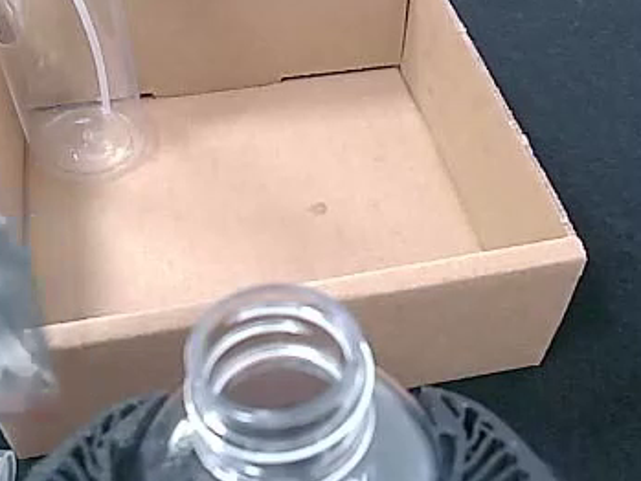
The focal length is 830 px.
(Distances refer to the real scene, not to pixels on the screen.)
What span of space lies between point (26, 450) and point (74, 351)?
0.048 metres

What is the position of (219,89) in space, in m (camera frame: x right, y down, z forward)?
(-0.037, -0.055, 0.303)

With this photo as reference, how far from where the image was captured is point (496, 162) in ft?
0.787

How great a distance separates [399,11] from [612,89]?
0.083 meters

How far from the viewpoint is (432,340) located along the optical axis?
21.4 cm

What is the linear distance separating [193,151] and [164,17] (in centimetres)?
4.5

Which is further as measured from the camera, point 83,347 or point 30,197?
point 30,197

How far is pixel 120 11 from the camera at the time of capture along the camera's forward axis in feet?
0.833

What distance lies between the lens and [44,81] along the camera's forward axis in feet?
0.842

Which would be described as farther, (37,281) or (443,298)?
(37,281)

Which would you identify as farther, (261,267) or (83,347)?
(261,267)

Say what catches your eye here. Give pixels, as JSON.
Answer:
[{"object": "upright clear bottle", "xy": [280, 384]}]

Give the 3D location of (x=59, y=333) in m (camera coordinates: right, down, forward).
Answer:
(-0.057, 0.020, 0.183)

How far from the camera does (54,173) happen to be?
0.278 metres

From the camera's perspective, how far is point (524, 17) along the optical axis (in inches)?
12.96

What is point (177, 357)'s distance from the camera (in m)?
0.194

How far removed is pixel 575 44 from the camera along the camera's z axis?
32.0cm

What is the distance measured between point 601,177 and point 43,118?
0.184 m
